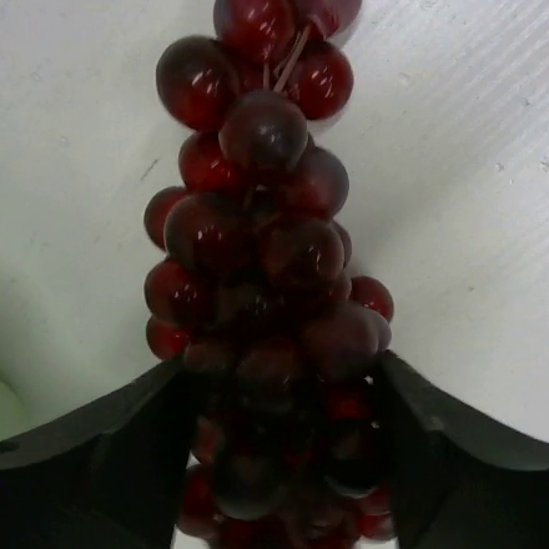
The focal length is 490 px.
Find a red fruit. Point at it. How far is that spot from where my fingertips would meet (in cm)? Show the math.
Where the fingertips would meet: pixel (285, 360), depth ≈ 14.9 cm
Red fruit: pixel (199, 84), depth ≈ 11.5 cm
Ahead = object depth − fingertip depth = 11.5 − 14.9 = -3.4 cm
Right of the fingertips ≈ -2.0 cm
Down from the fingertips ≈ -7.0 cm
Total distance = √(ahead² + right² + down²) = √((-3.4)² + (-2.0)² + (-7.0)²) = 8.0 cm
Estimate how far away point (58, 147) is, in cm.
15.9
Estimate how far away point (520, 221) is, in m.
0.150
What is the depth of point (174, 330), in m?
0.136
